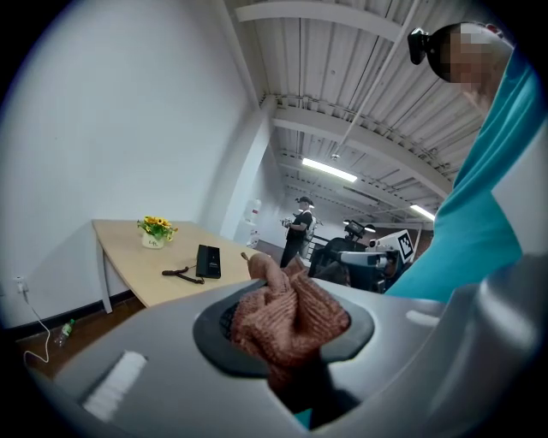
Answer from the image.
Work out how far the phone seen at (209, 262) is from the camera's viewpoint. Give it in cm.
It's 57.7 centimeters away.
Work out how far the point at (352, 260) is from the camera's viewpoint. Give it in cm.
It's 23.2 centimeters away.
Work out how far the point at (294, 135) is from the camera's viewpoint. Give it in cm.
It's 255.5 centimeters away.
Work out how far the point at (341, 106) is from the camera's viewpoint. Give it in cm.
It's 142.3 centimeters away.
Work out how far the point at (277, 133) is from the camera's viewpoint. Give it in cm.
It's 264.7 centimeters away.
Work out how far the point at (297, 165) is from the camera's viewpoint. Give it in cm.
It's 363.5 centimeters away.
